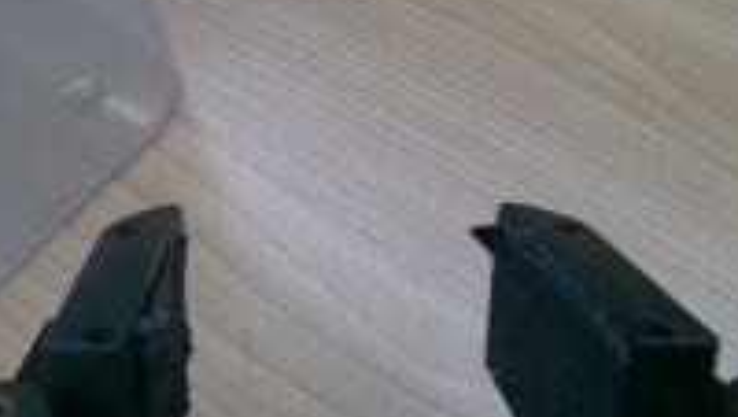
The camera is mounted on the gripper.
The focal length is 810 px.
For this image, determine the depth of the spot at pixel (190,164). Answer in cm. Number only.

21.5

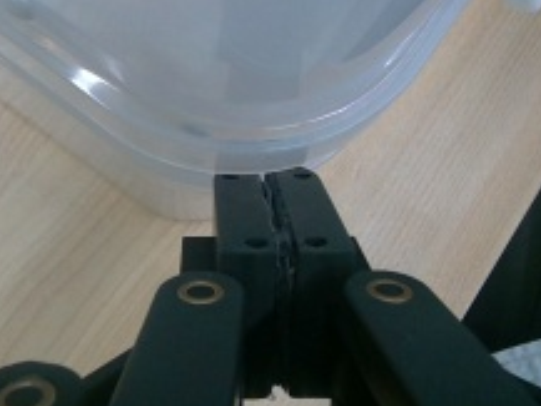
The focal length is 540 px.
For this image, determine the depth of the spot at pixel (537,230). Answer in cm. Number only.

31.2

